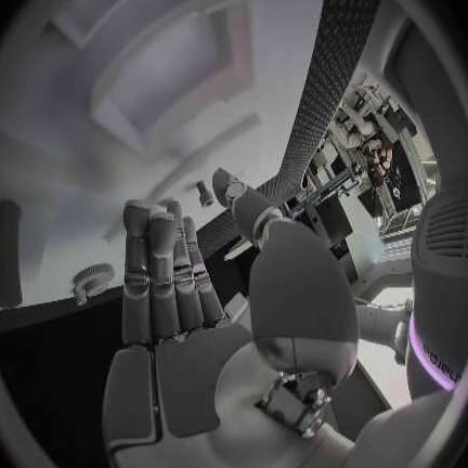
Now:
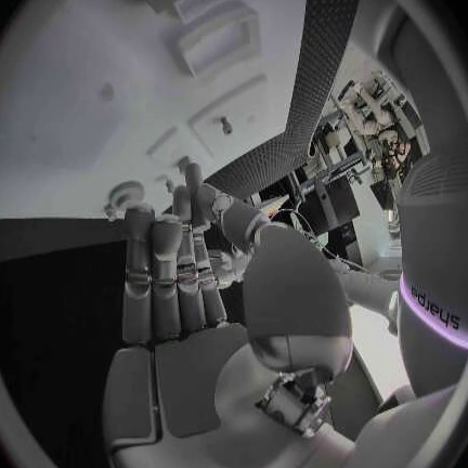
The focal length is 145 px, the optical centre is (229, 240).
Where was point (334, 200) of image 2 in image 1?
[326, 222]
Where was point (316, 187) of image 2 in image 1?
[307, 210]
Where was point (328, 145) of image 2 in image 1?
[316, 166]
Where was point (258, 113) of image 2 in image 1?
[249, 163]
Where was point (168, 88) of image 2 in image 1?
[106, 161]
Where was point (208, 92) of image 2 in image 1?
[174, 152]
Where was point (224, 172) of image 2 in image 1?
[210, 226]
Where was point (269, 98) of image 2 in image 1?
[263, 142]
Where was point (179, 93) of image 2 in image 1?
[126, 164]
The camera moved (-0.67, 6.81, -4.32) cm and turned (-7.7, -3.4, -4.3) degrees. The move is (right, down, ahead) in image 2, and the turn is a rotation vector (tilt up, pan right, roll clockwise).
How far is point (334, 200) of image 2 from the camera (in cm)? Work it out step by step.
Match in image 1: (326, 222)
Lens distortion: too large to triangulate
Estimated depth: about 102.8 cm
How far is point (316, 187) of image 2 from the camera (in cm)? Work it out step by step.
Match in image 1: (307, 210)
Lens distortion: too large to triangulate
Estimated depth: about 106.5 cm
